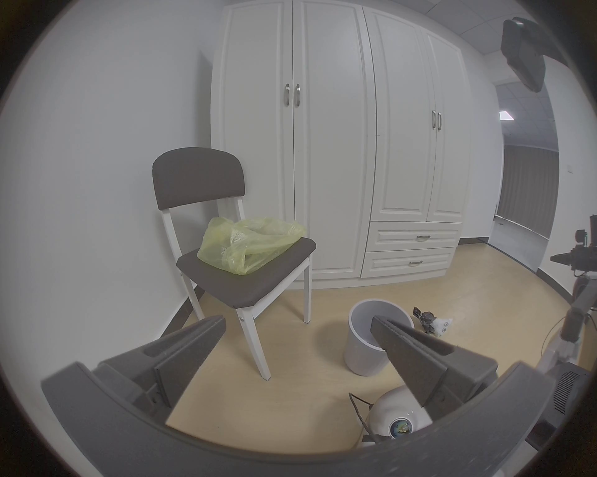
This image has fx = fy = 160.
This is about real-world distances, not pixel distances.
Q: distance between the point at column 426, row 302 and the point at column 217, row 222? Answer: About 1.179 metres.
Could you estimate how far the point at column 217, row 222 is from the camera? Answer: About 0.453 metres.
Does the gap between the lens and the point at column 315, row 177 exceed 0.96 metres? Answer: No.
